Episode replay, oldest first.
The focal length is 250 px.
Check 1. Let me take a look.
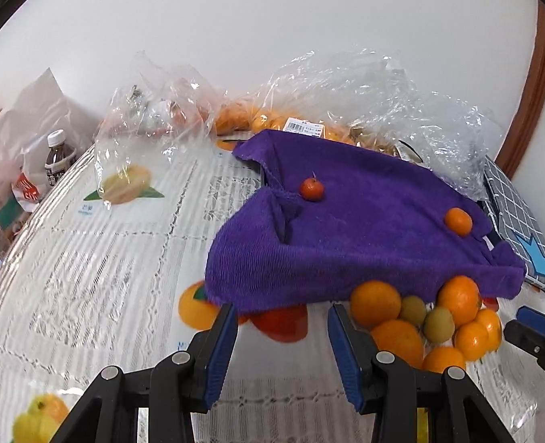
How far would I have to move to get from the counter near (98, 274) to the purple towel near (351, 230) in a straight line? 21.8 cm
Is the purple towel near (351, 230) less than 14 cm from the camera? no
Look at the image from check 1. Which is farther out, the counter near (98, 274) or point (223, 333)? the counter near (98, 274)
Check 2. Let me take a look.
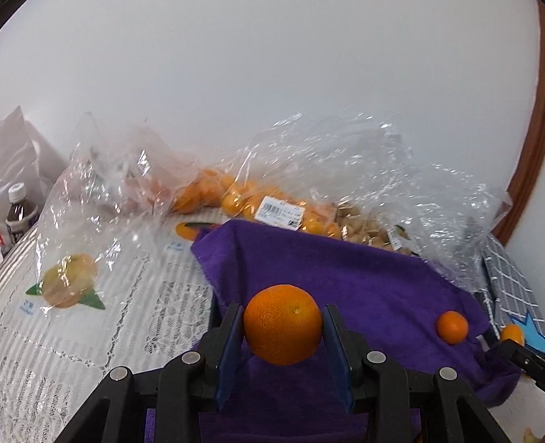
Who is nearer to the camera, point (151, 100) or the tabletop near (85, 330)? the tabletop near (85, 330)
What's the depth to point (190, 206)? 31.0 cm
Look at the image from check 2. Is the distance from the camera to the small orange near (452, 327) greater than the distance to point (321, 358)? yes
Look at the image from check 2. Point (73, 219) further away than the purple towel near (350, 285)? no
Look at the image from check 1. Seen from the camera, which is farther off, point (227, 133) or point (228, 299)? point (227, 133)
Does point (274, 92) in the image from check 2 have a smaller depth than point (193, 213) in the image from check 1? no
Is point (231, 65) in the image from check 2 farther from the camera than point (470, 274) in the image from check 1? yes
